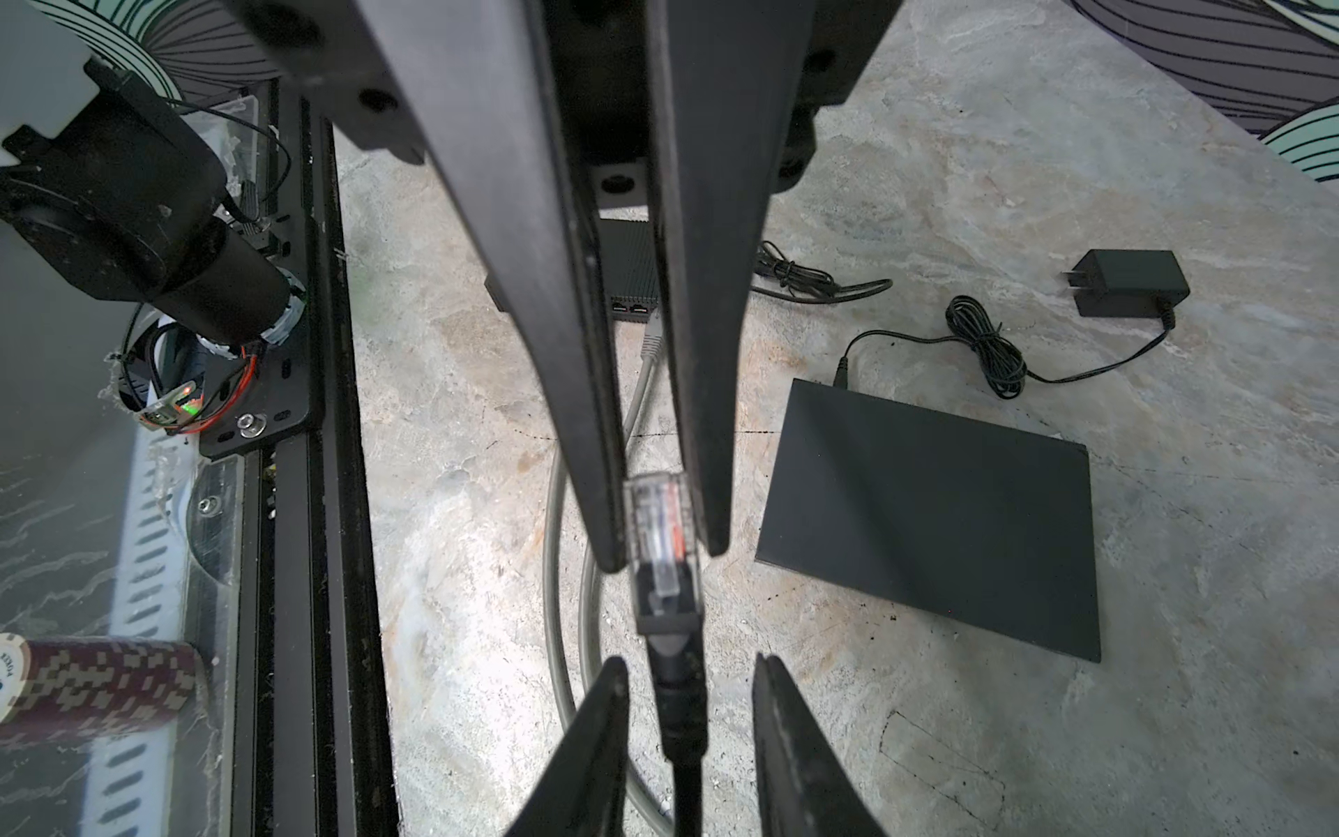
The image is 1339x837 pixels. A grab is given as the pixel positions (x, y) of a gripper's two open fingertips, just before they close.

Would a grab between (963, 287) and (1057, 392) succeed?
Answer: No

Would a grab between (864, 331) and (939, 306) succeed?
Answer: No

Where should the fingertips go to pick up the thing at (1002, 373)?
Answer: [[940, 298], [1030, 406]]

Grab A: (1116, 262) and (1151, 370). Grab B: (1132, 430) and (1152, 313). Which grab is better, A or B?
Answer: A

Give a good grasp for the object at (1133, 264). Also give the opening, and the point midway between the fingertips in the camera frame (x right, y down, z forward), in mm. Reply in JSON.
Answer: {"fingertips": [[1069, 310], [1183, 310]], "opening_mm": 72, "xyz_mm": [287, -62, 309]}

